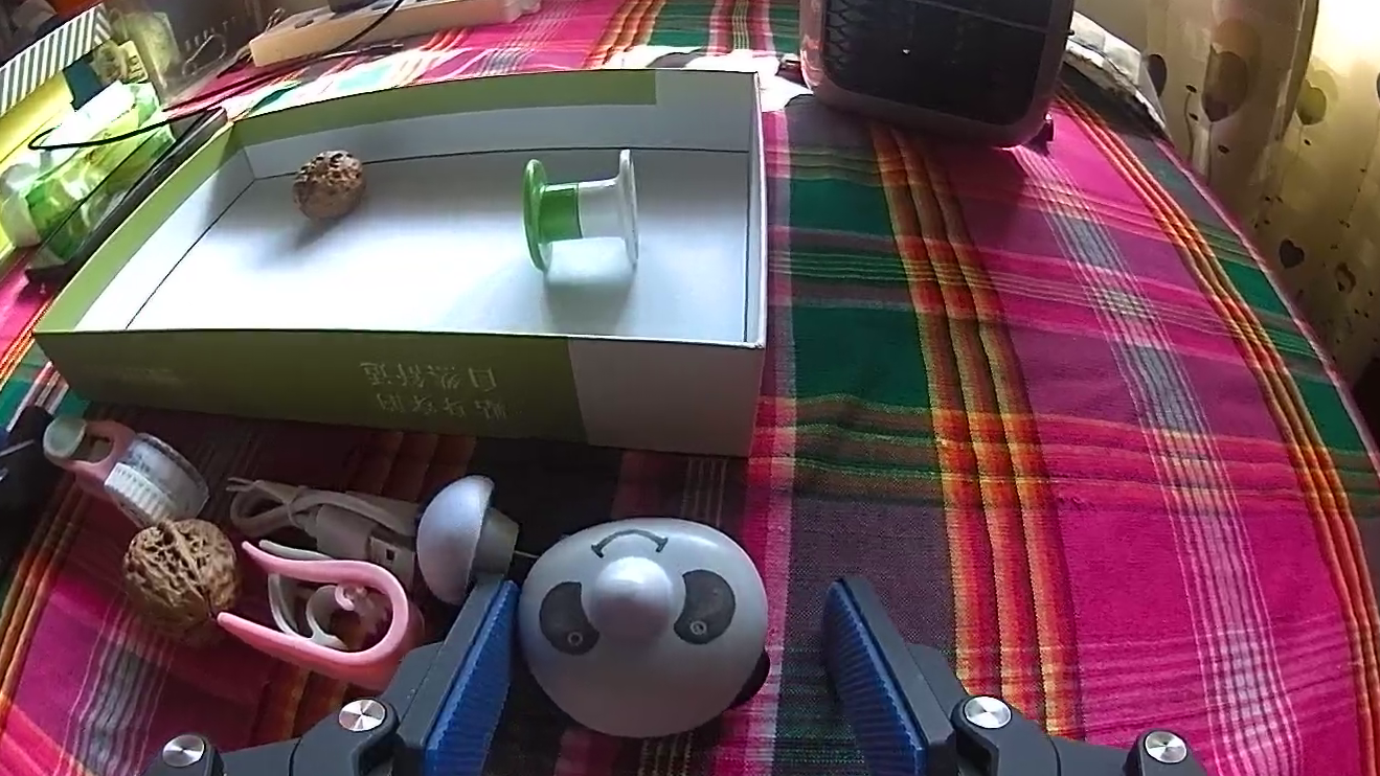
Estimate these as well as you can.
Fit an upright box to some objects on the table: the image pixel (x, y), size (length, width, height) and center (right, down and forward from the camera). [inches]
grey panda head toy: [638, 628], [1.6, 1.3, 1.1], [-0.3, 1.7, 4.2] in

